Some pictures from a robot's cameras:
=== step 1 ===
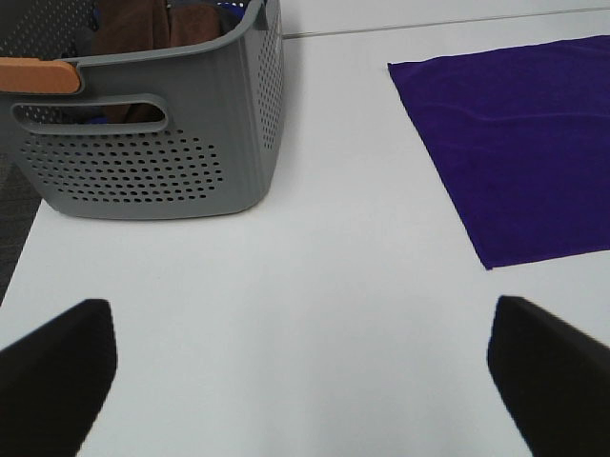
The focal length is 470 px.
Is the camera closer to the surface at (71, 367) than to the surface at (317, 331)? Yes.
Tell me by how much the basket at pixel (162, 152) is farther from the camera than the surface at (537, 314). 11.4 inches.
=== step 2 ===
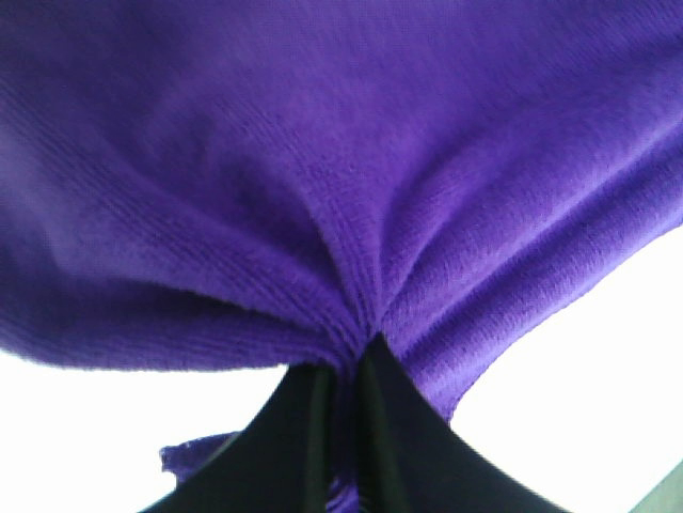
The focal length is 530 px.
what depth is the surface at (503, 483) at 2.6 inches.
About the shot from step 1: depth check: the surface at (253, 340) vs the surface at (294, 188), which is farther The surface at (294, 188).
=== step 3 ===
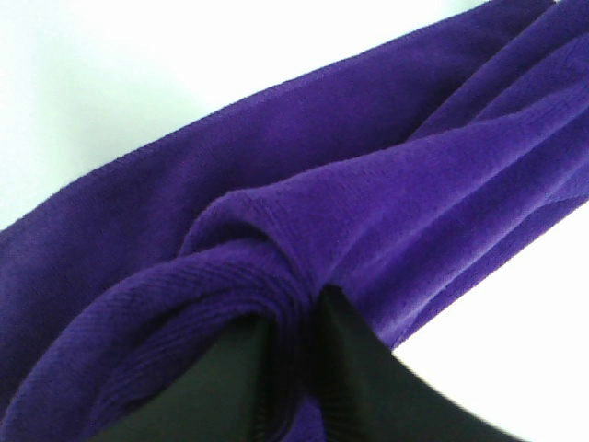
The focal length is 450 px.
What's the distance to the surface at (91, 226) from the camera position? 6.6 inches.
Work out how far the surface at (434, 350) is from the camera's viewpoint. 7.9 inches.
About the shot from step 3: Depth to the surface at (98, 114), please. 7.1 inches.
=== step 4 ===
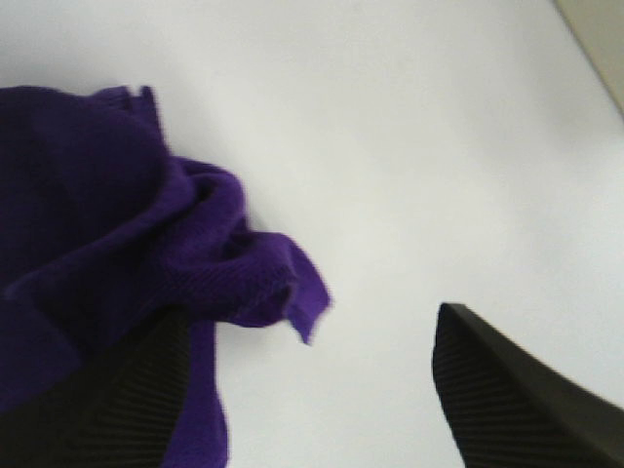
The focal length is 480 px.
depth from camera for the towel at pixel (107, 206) 5.8 inches.
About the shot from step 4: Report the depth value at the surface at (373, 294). 9.4 inches.
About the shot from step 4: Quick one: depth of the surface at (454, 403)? 4.2 inches.
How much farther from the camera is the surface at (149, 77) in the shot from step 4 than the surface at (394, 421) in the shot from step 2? 4.3 inches.
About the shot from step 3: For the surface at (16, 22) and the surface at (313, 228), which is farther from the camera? The surface at (16, 22).
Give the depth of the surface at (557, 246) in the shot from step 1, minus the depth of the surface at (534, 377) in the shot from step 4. 13.3 inches.
